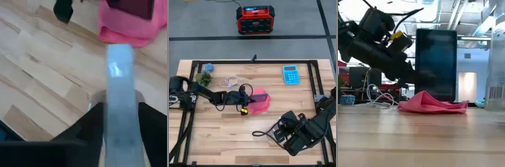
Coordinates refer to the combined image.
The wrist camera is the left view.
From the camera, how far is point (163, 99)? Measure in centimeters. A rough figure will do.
It's 30 cm away.

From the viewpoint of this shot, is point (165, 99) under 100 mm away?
Nope

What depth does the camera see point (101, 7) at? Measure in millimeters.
About 363 mm from the camera.

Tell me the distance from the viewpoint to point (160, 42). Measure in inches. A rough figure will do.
I'd say 13 in.

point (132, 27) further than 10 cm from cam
Yep

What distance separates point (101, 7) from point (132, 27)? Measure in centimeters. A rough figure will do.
Looks like 9 cm.

